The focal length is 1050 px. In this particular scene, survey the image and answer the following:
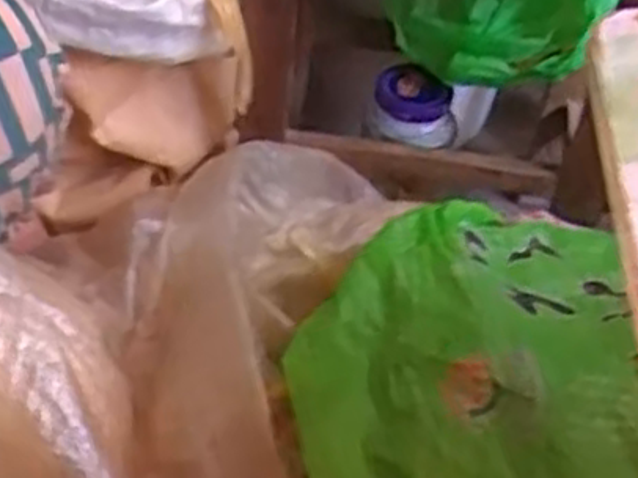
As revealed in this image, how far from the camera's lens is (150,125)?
0.88 m

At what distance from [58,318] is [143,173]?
281mm

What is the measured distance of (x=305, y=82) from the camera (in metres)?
1.08

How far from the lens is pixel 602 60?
49.7cm

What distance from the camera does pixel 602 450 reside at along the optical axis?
2.273 ft

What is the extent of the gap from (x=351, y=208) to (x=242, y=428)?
0.27 meters

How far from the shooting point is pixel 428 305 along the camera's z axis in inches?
28.22

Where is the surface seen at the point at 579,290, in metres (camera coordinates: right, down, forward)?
(0.180, 0.035, 0.783)

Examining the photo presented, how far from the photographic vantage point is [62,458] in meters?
0.58

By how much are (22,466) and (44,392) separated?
43mm

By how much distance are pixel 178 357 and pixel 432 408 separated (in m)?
0.17

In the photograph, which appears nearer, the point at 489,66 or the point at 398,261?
the point at 398,261

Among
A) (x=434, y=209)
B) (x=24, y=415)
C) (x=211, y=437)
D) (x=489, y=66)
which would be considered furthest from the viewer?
(x=489, y=66)

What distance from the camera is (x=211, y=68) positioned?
0.88m

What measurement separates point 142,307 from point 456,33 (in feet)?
1.22

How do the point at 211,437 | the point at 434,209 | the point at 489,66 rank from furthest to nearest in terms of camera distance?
the point at 489,66 → the point at 434,209 → the point at 211,437

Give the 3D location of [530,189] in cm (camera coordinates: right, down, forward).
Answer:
(16.8, -4.1, 89.0)

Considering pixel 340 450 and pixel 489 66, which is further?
pixel 489 66

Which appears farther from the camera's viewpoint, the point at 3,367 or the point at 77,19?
the point at 77,19

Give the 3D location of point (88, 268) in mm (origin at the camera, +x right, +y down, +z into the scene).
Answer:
(-175, 23, 788)

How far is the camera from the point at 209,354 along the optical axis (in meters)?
0.69

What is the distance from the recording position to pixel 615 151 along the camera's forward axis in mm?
463

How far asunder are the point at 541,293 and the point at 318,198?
19.5 cm
